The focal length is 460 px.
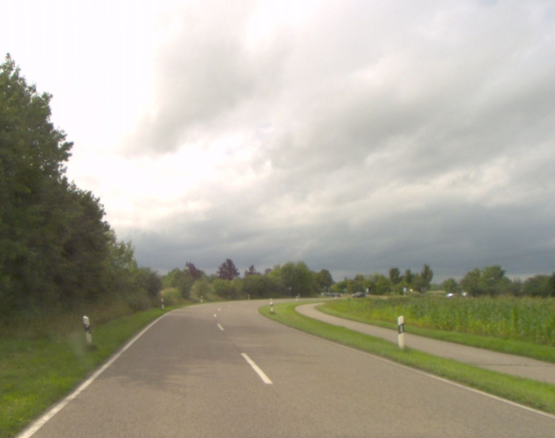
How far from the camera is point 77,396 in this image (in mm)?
6881

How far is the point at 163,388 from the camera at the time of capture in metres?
7.53

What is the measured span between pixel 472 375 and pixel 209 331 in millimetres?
11160

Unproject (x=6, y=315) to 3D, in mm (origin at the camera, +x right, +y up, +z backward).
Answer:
(-10853, -3706, -16539)

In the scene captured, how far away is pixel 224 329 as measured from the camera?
2094 cm

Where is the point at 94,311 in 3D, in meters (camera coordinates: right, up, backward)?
(-10.93, -5.32, -25.54)

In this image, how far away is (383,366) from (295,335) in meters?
8.91

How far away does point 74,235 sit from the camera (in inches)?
835

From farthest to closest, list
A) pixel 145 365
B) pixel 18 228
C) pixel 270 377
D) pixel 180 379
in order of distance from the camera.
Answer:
pixel 18 228, pixel 145 365, pixel 270 377, pixel 180 379

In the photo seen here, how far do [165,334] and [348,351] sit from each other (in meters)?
6.84

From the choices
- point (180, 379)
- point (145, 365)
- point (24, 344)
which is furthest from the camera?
point (24, 344)

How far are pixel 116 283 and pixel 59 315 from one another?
1048 centimetres

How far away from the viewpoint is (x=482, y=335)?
2096 cm

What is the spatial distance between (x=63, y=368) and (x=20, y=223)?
303 inches

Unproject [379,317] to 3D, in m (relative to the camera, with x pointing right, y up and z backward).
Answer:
(6.55, -6.83, -32.76)

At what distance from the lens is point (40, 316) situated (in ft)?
57.0

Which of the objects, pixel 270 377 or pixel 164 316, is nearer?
pixel 270 377

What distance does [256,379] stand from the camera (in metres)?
8.77

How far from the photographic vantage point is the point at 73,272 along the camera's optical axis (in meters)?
22.2

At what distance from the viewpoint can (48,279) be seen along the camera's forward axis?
19.0 metres

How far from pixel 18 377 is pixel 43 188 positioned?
10962 mm

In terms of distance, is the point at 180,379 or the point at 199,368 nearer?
the point at 180,379

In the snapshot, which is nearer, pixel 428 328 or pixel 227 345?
pixel 227 345
